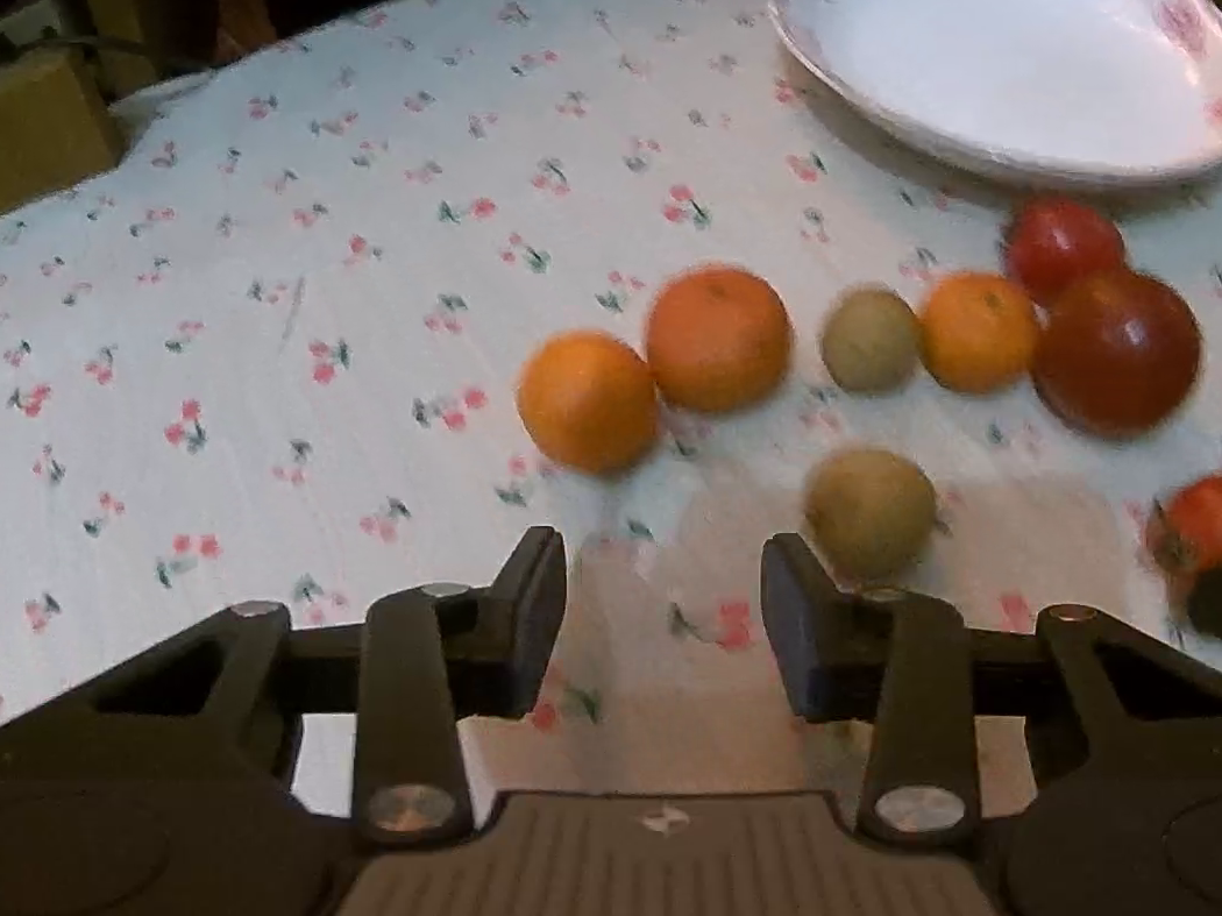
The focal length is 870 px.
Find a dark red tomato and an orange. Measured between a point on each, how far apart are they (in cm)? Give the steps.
Dark red tomato: pixel (1119, 353), depth ≈ 17.4 cm
Orange: pixel (717, 336), depth ≈ 19.3 cm
Difference in the image plane ≈ 8.9 cm
Depth difference = 19.3 - 17.4 = 1.9 cm
Straight-line distance = √(difference in the image plane² + depth difference²) = √(8.9² + 1.9²) = 9.1 cm
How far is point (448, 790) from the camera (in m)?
0.06
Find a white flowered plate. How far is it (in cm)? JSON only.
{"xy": [1021, 48], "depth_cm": 29.4}
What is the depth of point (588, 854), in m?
0.05
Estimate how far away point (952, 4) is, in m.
0.31
